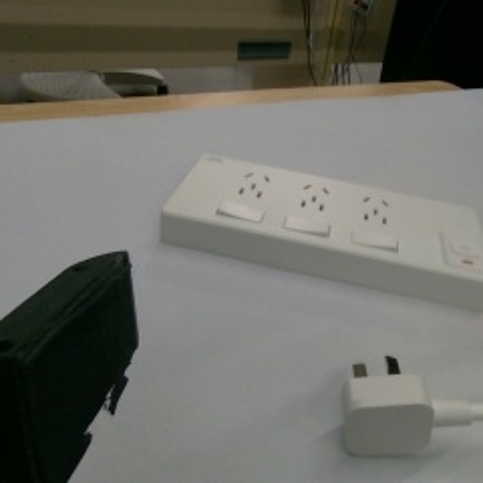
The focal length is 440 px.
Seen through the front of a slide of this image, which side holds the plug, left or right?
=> right
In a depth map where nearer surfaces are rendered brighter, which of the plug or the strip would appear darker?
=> the strip
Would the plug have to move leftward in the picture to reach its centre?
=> yes
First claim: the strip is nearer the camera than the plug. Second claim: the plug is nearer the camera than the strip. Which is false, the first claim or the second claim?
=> the first claim
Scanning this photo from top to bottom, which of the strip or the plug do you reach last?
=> the plug
